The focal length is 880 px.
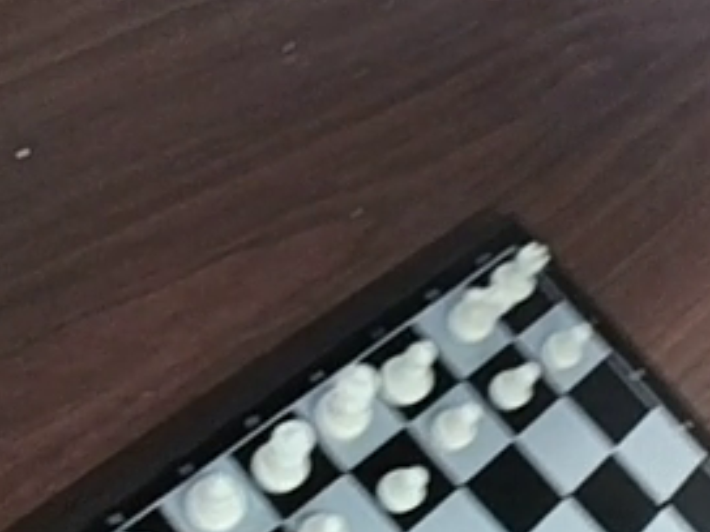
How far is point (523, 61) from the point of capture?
0.47 m

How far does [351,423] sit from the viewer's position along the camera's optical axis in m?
0.33

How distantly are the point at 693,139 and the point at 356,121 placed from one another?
0.657ft

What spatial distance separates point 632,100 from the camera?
18.86 inches

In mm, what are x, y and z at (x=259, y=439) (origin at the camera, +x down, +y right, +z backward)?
(64, -36, -323)

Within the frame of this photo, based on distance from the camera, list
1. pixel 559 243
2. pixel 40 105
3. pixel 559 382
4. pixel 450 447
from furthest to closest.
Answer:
1. pixel 559 243
2. pixel 40 105
3. pixel 559 382
4. pixel 450 447

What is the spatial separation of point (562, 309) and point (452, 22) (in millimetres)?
186

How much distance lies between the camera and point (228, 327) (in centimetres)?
36.0

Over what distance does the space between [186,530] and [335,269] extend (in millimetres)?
134

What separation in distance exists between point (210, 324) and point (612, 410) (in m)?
0.17

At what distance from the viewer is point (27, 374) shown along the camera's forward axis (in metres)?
0.33

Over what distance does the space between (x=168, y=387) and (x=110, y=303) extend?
42 mm

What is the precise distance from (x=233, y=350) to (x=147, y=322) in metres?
0.04

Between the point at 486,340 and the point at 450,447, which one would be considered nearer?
the point at 450,447

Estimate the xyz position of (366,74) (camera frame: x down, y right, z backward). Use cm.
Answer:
(-9.7, 0.5, -44.2)

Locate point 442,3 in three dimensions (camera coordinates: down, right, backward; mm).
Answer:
(-147, 47, -479)

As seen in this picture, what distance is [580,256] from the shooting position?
1.367 feet

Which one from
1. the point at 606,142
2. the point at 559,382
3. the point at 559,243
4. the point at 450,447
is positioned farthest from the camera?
the point at 606,142

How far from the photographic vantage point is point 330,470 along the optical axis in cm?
32.2

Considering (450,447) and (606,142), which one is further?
(606,142)

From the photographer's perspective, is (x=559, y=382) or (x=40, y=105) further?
(x=40, y=105)

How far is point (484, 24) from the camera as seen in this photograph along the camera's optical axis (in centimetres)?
48.0

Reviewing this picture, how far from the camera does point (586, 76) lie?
478mm
